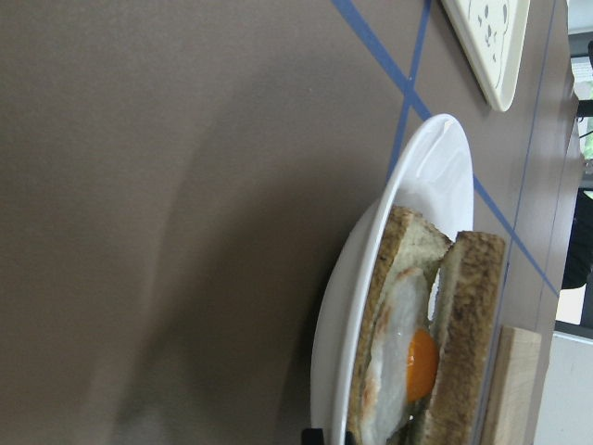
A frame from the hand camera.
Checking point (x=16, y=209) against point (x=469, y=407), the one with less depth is point (x=16, y=209).
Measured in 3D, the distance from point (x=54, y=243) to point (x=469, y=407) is 16.2 cm.
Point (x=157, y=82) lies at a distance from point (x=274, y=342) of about 11.5 cm.
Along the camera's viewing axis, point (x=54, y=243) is 10.9 cm out.
